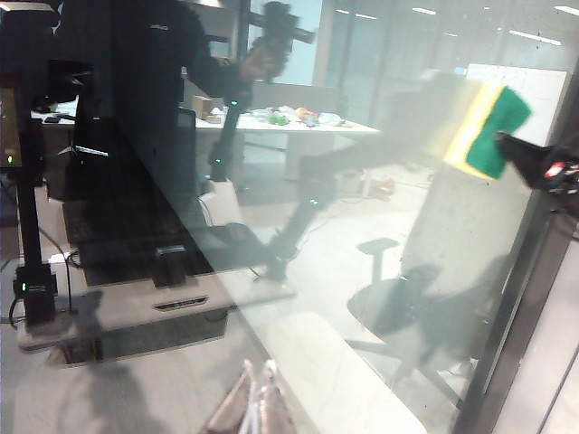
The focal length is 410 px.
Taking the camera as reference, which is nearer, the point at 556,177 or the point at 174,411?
the point at 556,177

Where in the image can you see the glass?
[362, 271]

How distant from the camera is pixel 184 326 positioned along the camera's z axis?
1.061 m

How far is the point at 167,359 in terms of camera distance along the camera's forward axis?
0.948m

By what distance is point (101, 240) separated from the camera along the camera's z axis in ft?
4.094

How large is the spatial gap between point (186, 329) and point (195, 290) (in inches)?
5.89

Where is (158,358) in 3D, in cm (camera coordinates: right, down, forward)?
(-31.8, 32.3, 94.8)

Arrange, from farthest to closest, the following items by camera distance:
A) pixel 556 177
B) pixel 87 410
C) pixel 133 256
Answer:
pixel 133 256
pixel 87 410
pixel 556 177

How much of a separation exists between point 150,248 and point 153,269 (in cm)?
6.3

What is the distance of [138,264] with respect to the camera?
1.192 m

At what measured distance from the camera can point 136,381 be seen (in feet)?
2.888

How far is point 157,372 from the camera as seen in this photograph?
2.981ft

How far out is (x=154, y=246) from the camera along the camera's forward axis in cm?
119.9

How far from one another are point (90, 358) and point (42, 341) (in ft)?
0.371

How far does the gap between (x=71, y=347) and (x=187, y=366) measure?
275 millimetres

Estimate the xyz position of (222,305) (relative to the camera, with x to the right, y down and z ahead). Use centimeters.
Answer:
(-20.8, 24.1, 113.6)

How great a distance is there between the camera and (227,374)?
3.026ft

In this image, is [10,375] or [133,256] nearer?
[10,375]
